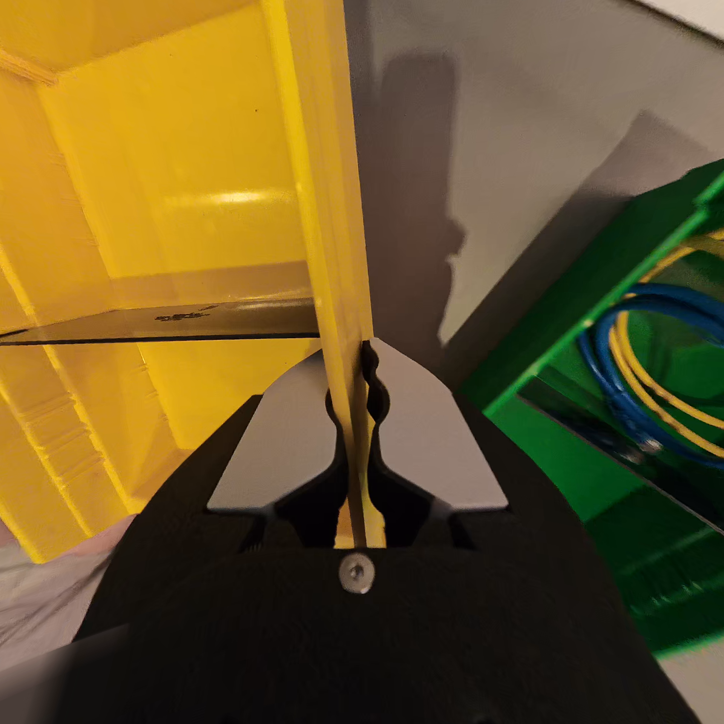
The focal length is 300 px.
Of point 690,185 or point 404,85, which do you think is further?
point 404,85

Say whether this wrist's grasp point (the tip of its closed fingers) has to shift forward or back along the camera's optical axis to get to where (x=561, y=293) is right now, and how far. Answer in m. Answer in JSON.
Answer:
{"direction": "forward", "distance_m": 0.054}

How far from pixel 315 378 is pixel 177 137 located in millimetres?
161

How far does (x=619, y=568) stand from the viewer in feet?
0.84

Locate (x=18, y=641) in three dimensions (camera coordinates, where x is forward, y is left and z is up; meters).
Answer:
(0.366, 0.414, -0.337)

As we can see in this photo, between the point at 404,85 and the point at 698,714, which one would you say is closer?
the point at 404,85

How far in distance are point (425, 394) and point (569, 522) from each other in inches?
1.84

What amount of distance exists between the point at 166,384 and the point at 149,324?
0.308 feet

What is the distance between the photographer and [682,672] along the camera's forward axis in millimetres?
343

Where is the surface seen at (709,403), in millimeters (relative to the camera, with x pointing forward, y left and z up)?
(234, -267, -32)

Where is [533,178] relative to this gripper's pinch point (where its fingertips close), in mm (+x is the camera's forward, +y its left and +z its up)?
(64, -119, 119)

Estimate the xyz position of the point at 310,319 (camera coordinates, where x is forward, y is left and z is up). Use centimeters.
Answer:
(13.0, 2.2, 1.8)

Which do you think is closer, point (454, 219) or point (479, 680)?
point (479, 680)

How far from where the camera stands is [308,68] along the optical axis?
0.249ft

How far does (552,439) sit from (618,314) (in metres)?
0.13

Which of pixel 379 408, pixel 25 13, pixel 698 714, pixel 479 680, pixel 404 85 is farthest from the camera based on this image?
pixel 698 714

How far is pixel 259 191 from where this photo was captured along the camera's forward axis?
0.533ft

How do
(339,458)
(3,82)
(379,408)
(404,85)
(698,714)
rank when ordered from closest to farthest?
(339,458), (379,408), (3,82), (404,85), (698,714)

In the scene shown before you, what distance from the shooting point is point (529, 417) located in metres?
0.27

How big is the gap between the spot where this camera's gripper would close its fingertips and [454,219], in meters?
0.15

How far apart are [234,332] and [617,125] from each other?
0.26m

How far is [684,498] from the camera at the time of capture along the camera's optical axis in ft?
0.65

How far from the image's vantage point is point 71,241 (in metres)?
0.18

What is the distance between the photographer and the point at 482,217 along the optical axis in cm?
22.5

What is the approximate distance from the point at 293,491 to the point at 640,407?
301 millimetres

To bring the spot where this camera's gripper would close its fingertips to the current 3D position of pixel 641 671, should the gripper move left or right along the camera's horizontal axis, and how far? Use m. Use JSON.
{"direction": "right", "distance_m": 0.041}

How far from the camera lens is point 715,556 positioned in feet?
0.70
